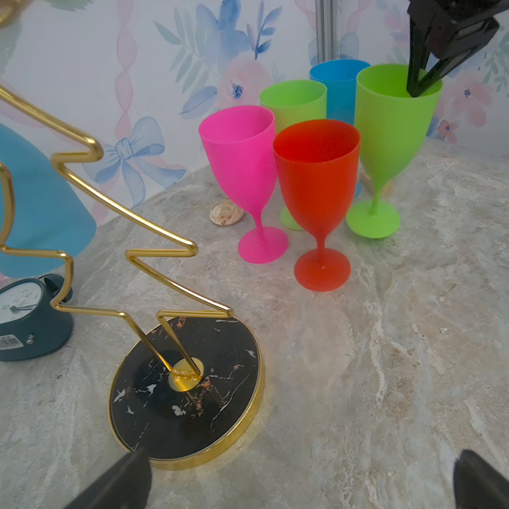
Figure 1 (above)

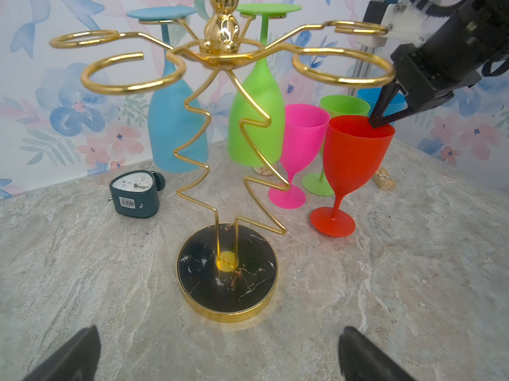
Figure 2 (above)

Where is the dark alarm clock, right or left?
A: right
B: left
B
